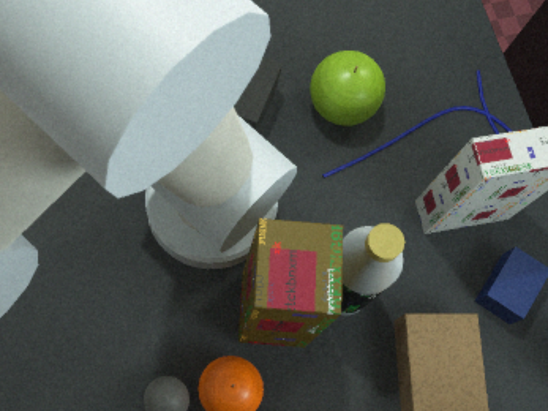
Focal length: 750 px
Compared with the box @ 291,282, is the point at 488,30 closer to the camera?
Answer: No
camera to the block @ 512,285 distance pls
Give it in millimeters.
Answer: 775 mm
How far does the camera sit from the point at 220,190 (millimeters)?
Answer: 593 mm
